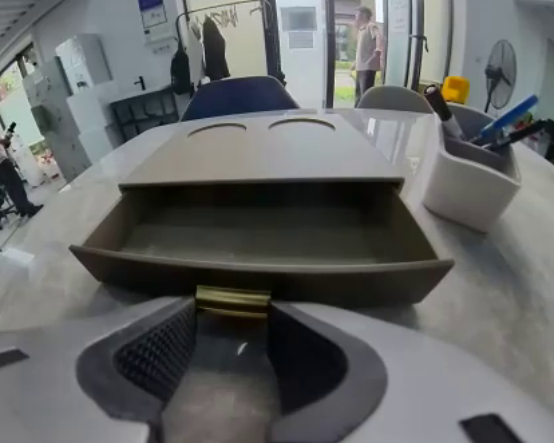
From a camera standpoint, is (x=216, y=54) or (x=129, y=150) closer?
(x=129, y=150)

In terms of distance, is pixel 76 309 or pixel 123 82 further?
pixel 123 82

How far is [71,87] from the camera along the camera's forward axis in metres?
1.278

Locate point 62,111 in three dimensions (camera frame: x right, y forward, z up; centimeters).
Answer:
(-256.1, 136.5, 130.8)

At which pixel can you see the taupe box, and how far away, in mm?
(266, 159), 149 mm

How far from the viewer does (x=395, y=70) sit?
1.903 m

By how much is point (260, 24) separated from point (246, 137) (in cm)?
254.4

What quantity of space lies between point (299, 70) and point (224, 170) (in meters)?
2.675

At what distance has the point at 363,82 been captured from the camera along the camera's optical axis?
2.222m

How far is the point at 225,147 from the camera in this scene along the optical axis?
0.169 m

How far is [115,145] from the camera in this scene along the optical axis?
181.1 centimetres

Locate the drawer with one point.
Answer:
(261, 252)

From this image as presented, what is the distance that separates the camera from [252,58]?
1908 millimetres

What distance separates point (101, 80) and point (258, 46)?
195.2 cm

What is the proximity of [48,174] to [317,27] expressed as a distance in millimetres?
4510

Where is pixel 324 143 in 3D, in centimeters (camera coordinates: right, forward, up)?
(4.2, 16.5, 6.5)

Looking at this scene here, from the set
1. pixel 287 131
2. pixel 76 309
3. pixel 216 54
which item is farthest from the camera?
pixel 216 54

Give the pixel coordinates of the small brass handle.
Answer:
[232,300]

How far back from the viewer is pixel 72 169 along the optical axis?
75.33 inches

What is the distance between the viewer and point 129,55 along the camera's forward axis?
147.8 centimetres
